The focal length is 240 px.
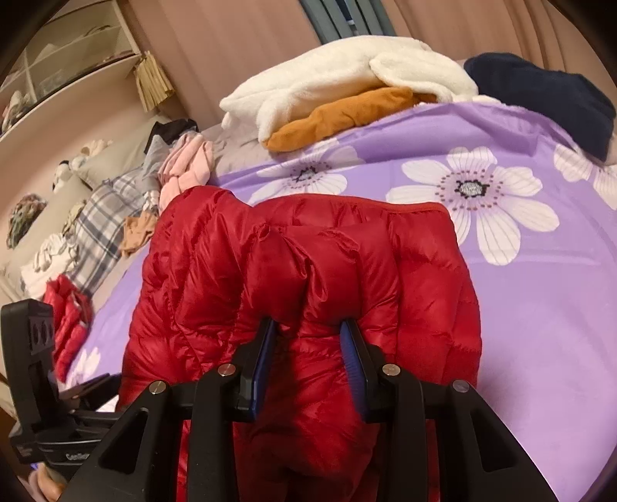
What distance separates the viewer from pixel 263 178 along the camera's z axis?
50.6cm

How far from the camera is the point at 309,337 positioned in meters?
0.12

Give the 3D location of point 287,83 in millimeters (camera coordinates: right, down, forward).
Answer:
(-42, -364, 384)

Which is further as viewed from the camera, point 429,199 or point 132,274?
point 132,274

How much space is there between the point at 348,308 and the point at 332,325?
0.040 feet

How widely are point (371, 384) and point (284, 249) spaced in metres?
0.07

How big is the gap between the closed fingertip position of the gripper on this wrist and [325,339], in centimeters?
1.6

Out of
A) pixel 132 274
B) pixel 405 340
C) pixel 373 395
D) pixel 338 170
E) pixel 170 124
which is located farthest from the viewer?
pixel 170 124

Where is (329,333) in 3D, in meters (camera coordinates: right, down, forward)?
(0.011, 0.035, 0.115)

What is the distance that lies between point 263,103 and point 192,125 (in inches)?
39.97

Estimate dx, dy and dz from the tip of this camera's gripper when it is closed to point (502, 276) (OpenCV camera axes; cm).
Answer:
(17.5, -2.4, 3.3)

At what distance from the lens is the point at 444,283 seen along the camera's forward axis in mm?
108

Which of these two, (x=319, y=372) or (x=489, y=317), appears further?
(x=489, y=317)

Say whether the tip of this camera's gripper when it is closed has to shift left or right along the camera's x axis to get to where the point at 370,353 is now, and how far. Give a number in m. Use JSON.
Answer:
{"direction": "right", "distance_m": 0.024}

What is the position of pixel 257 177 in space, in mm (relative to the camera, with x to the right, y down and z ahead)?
(-117, -196, 518)

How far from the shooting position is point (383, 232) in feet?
0.39

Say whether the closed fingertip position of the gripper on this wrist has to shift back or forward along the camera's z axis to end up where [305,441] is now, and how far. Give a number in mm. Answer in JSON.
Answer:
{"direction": "back", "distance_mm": 40}

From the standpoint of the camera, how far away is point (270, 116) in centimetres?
40.5

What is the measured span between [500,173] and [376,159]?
0.22 m

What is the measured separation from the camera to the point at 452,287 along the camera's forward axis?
106mm

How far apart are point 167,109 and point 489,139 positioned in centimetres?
167.8

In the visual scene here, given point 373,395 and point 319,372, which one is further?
point 319,372

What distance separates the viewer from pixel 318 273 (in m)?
0.11

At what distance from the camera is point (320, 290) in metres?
0.11

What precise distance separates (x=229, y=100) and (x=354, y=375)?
0.58 metres

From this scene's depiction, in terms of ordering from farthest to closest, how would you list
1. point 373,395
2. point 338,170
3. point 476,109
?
point 338,170
point 476,109
point 373,395

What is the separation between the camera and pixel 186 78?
37.44 inches
